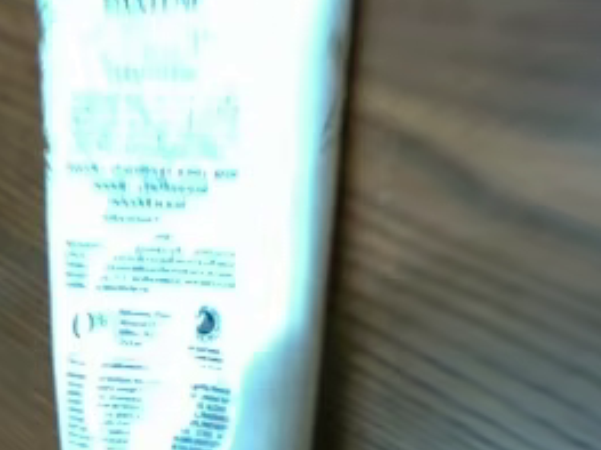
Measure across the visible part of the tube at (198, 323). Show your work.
Physical size ≈ 5.8 cm
Opposite edges: (53, 323), (321, 323)
Size in pixels = 321 − 53 = 268 px
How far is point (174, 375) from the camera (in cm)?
15.2
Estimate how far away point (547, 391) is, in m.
0.142
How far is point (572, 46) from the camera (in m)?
0.124
